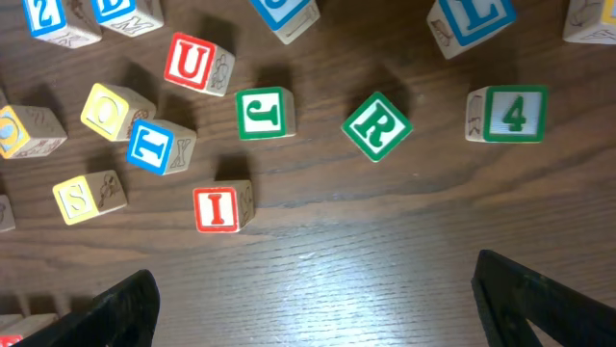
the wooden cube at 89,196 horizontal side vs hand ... left
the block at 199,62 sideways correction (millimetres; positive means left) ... 66
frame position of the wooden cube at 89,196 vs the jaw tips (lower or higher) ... higher
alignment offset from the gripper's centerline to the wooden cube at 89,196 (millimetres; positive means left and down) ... (153, 35)
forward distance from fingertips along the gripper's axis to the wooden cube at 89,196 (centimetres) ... 11.9
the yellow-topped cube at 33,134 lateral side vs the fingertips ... left
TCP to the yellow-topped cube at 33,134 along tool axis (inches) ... 5.6
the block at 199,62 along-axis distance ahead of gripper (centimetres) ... 13.0
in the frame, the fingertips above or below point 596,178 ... below
